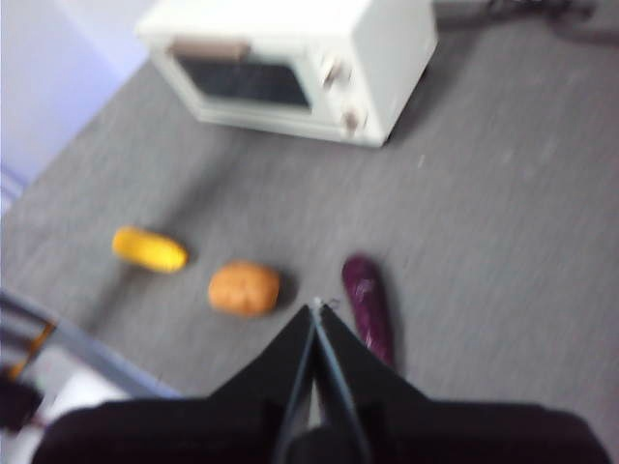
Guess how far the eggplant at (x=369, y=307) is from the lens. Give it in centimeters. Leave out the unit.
45.9

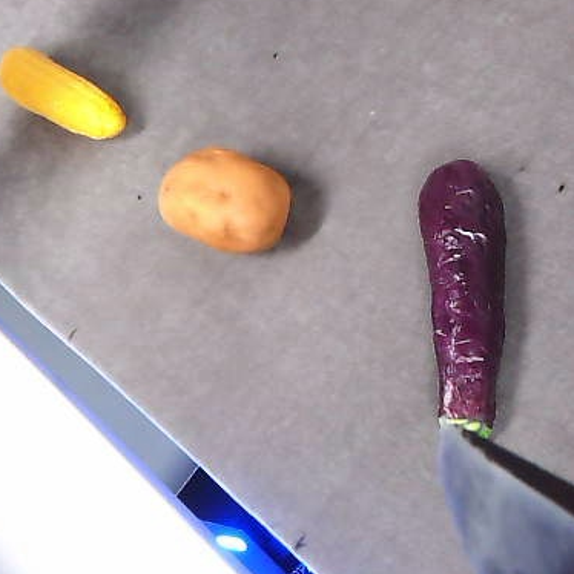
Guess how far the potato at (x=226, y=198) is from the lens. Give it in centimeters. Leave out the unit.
41.9

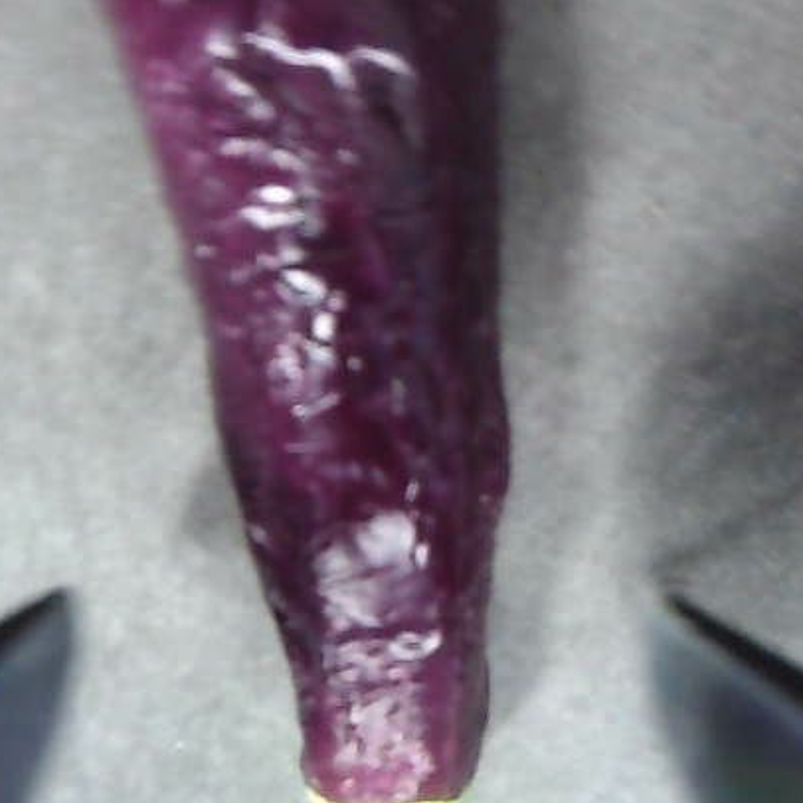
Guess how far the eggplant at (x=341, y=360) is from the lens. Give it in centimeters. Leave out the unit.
10.0

